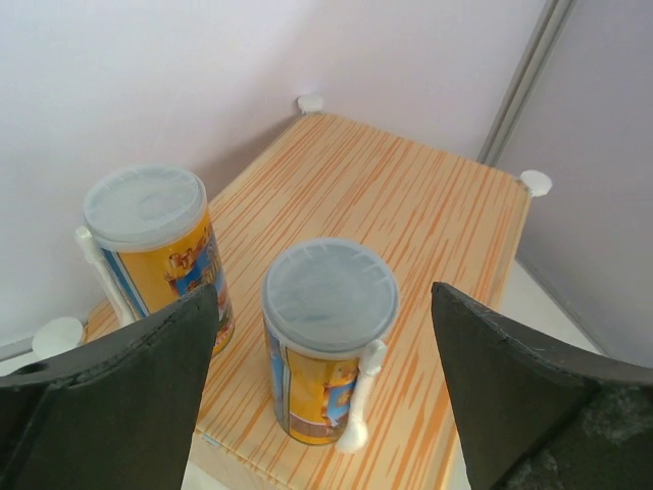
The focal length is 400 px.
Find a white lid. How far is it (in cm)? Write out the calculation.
Position in the image: (330, 295)
Endpoints: (262, 298), (398, 298)
Span in pixels = 398 − 262 = 136 px
Physical span ≈ 6.3 cm
Distance from the camera = focal length × physical span ÷ span in pixels = 400 × 6.3 ÷ 136 = 18.5 cm
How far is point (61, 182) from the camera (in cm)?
47.6
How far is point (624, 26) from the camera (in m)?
0.549
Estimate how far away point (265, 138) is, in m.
0.569
